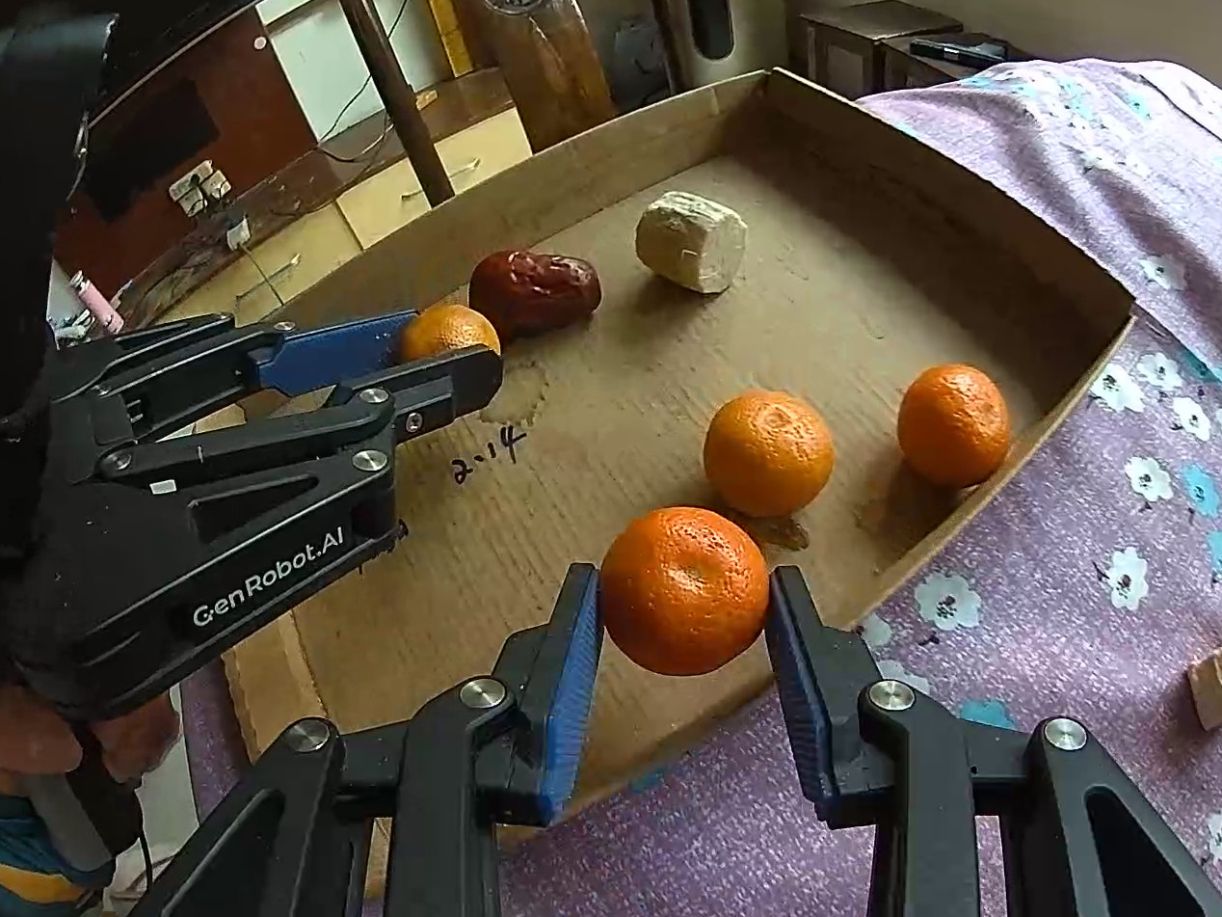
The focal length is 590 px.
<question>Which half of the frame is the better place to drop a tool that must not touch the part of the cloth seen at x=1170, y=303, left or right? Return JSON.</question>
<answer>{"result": "left"}</answer>
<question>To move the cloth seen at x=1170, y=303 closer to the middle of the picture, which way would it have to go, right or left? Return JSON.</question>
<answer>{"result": "left"}</answer>
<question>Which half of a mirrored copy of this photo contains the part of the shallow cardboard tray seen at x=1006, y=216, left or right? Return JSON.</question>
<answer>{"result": "left"}</answer>
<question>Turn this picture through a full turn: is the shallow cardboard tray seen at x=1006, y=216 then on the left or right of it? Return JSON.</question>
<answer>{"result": "right"}</answer>
